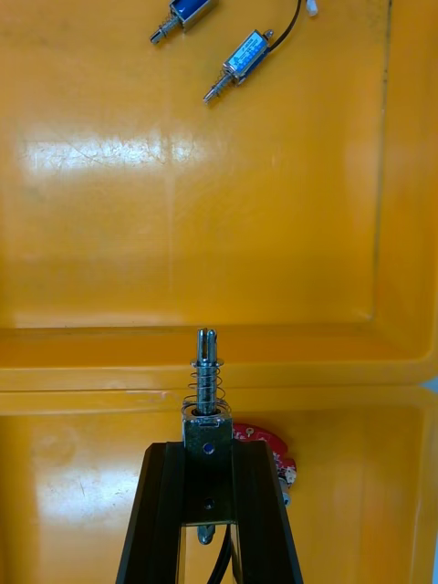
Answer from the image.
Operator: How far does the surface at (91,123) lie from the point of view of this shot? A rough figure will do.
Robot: 25 cm
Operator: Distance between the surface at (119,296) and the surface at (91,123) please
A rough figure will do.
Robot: 12 cm
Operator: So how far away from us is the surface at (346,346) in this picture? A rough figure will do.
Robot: 23 cm
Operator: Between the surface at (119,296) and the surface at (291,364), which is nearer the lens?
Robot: the surface at (291,364)
